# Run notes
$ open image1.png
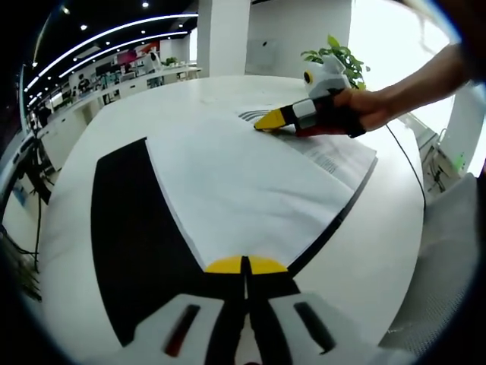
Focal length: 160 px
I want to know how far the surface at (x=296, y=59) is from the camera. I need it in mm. about 2055 millimeters
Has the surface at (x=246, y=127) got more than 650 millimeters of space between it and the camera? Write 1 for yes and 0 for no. 0
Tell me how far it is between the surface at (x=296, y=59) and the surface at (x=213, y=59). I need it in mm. about 1429 millimeters
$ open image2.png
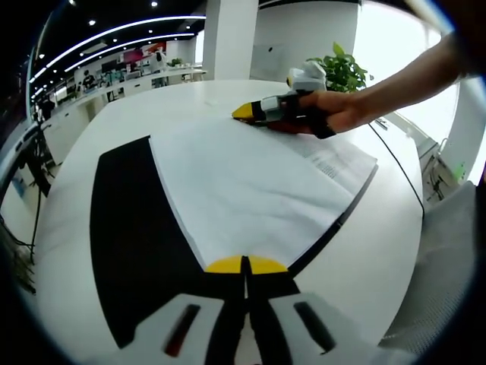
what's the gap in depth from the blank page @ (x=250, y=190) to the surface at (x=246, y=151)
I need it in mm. about 56 millimeters
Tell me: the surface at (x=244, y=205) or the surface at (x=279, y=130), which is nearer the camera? the surface at (x=244, y=205)
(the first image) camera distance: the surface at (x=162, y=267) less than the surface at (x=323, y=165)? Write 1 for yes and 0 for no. 1
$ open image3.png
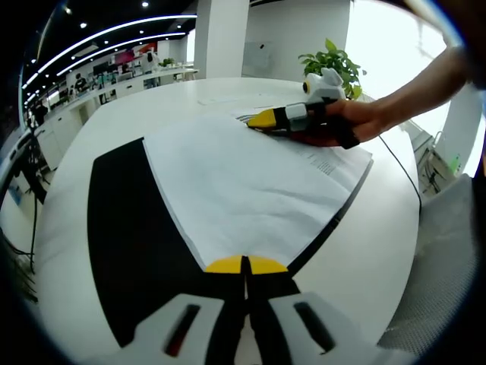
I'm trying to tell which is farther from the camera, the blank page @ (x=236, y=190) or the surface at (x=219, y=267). the blank page @ (x=236, y=190)
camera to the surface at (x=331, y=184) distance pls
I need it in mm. about 190 millimeters
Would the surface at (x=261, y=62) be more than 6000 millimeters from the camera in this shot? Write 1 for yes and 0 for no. 0
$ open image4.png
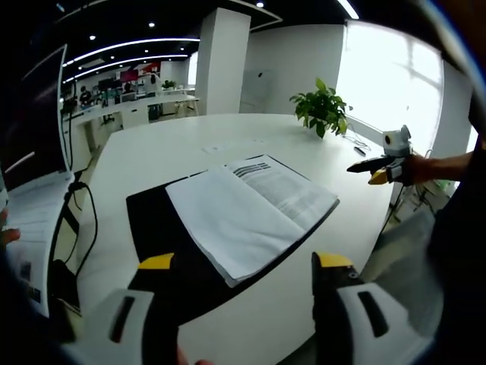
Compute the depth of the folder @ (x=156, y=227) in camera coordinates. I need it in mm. about 272 millimeters
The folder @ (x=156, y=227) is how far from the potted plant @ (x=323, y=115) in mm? about 966 millimeters
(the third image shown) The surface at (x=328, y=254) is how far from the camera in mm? about 127 millimeters
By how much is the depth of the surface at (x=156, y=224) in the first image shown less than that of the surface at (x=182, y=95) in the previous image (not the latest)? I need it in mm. 364 millimeters
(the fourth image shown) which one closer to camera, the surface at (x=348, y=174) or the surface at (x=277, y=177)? the surface at (x=277, y=177)
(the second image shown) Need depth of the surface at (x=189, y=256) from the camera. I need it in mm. about 117 millimeters
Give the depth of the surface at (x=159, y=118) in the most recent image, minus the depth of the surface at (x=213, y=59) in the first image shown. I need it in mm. 1845 millimeters
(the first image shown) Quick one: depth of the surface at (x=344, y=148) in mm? about 252 millimeters
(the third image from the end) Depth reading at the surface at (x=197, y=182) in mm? about 180 millimeters
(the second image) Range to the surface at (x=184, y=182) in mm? about 178 millimeters
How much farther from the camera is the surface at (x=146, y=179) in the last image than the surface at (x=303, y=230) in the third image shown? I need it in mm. 254 millimeters
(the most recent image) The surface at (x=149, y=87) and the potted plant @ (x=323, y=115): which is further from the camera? the surface at (x=149, y=87)
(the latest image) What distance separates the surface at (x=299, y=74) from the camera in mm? about 2258 millimeters
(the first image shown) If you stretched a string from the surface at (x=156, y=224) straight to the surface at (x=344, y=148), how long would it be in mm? about 313 millimeters
